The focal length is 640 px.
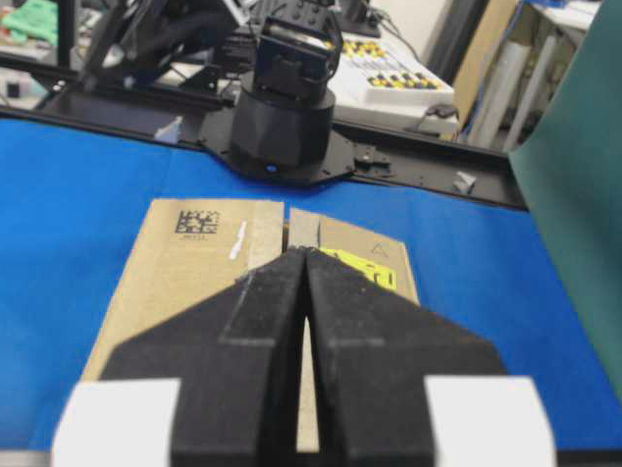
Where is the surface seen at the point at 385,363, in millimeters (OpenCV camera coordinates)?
(11, 18, 90)

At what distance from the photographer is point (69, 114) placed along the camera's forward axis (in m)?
0.852

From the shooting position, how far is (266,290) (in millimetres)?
124

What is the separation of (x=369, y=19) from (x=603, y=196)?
1.223m

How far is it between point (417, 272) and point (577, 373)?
0.186 metres

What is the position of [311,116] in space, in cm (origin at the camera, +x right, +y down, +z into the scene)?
(0.1, -14.4, 78.3)

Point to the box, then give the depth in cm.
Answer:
(184,264), 42.9 cm

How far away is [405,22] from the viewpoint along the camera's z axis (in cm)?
360.5

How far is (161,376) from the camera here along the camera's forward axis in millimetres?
87

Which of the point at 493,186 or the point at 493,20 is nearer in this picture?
the point at 493,186

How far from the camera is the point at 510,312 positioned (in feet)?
2.190

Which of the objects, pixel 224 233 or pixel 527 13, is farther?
pixel 527 13

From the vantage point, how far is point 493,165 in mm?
1011

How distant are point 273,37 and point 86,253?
319 mm

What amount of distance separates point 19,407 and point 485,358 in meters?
0.436

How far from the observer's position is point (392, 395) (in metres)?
0.083

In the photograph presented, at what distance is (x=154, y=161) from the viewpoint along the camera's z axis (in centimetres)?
77.6

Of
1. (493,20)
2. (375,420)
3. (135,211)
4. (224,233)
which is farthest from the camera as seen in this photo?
(493,20)
